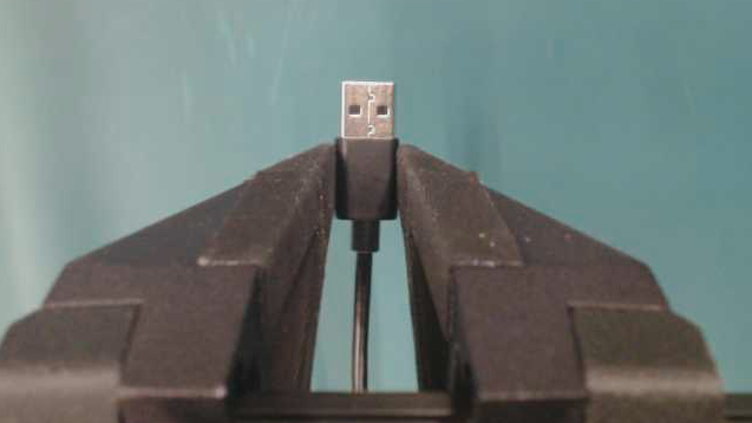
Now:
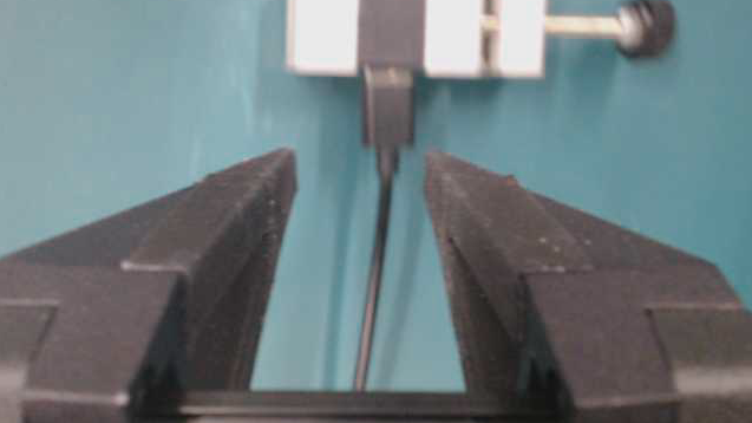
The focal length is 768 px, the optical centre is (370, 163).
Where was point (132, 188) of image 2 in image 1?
[125, 75]
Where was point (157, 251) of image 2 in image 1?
on the gripper
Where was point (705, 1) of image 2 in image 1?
out of view
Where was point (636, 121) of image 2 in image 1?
out of view
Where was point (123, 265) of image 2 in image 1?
on the gripper
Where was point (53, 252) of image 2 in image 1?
on the gripper
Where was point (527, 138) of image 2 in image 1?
out of view
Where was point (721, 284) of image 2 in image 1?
on the gripper
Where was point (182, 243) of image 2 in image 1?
on the gripper
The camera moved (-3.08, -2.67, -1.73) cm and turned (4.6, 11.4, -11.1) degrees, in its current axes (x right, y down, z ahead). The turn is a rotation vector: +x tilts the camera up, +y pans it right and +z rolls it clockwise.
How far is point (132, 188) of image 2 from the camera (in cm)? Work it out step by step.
Match in image 1: (125, 75)
Lens distortion: small
With the camera's turn undone = (125, 75) rotated by (-4.6, -11.4, 11.1) degrees = (-35, 67)
Disparity in x = -35 − 132 = -167 px
Pixels from centre = -35 − 370 = -405 px
Depth = (focal length × move right − pixels from centre × move ahead) ÷ disparity = (768 × (-3.08) − (-405) × (-1.73)) ÷ (-167) = (-2365.44 − 700.65) ÷ (-167) = -3066.09 ÷ (-167) = 18.4 cm
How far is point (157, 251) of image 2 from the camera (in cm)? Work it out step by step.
Match in image 1: it moves with the camera, so can't triangulate
Estimated depth ≈ 8.6 cm
